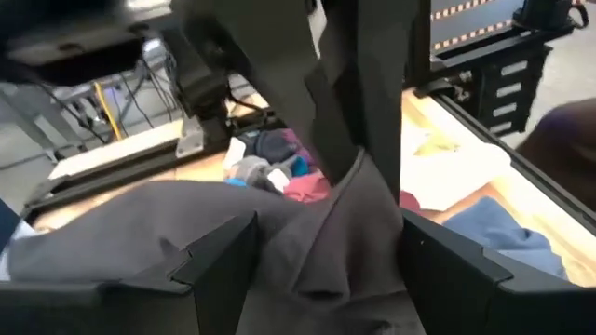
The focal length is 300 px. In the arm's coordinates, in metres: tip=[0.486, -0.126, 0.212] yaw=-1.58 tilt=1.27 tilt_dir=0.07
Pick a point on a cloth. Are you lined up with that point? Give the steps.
Cloth: pixel (485, 223)
Spot straight below the gripper: (328, 223)
Gap right in the picture: about 0.133 m
Gap up in the picture: about 0.133 m
Picture right, in the arm's axes = (cos(yaw), sin(yaw)) = (cos(-1.58), sin(-1.58)) = (-0.009, -1.000)
Picture up, in the arm's axes = (-sin(yaw), cos(yaw)) = (1.000, -0.009)
Move = gap right * picture right + gap up * picture up = 0.133 * (-0.009, -1.000) + 0.133 * (1.000, -0.009) = (0.132, -0.134) m
New position = tip + move = (0.486, -0.126) + (0.132, -0.134) = (0.618, -0.260) m
Distance to move = sqrt(0.132^2 + (-0.134)^2) = 0.188 m
Lined up (within 0.02 m)? 0.188 >= 0.02, so no
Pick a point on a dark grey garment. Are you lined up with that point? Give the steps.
Dark grey garment: pixel (328, 289)
Spot straight below the gripper: (328, 223)
Gap right in the picture: about -0.003 m
Gap up in the picture: about -0.023 m
Picture right, in the arm's axes = (cos(yaw), sin(yaw)) = (cos(-1.58), sin(-1.58)) = (-0.009, -1.000)
Picture up, in the arm's axes = (-sin(yaw), cos(yaw)) = (1.000, -0.009)
Move = gap right * picture right + gap up * picture up = -0.003 * (-0.009, -1.000) + (-0.023) * (1.000, -0.009) = (-0.023, 0.003) m
New position = tip + move = (0.486, -0.126) + (-0.023, 0.003) = (0.463, -0.123) m
Distance to move = sqrt((-0.023)^2 + 0.003^2) = 0.023 m
Lined up (within 0.02 m)? 0.023 >= 0.02, so no
